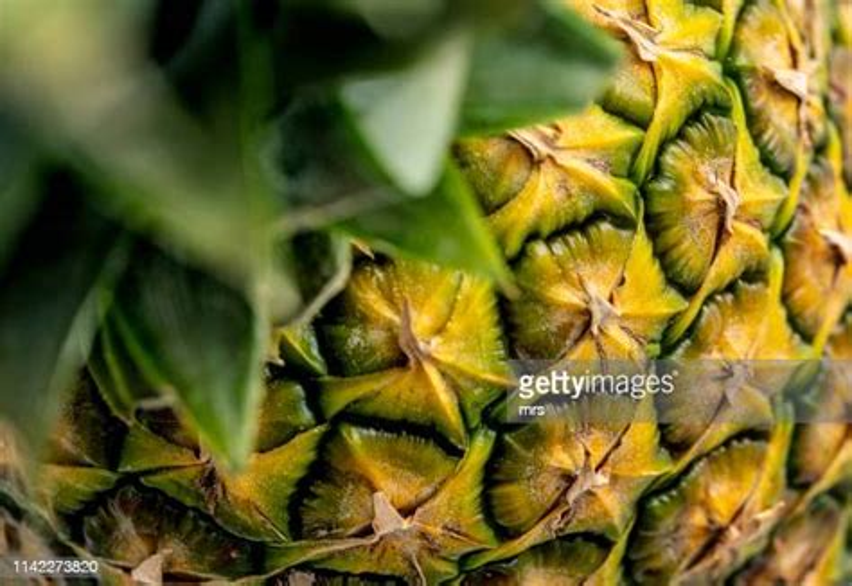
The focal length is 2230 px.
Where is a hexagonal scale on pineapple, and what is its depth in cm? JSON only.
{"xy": [710, 207], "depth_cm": 27.7}
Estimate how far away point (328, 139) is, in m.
0.218
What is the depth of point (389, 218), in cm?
22.6
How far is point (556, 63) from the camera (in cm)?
21.8
